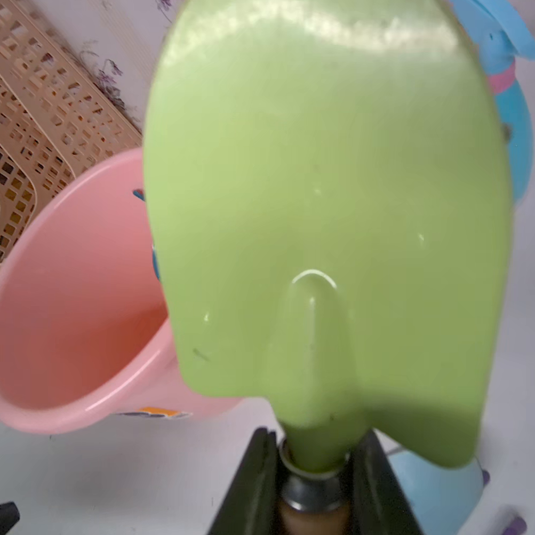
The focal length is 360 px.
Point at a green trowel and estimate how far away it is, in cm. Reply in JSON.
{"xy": [327, 175], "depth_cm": 6.3}
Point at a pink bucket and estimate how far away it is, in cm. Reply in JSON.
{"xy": [85, 328], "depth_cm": 34.4}
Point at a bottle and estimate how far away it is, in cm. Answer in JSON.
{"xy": [490, 20], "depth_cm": 24.5}
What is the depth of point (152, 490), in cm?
36.1
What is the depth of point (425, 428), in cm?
7.9
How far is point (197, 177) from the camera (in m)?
0.07
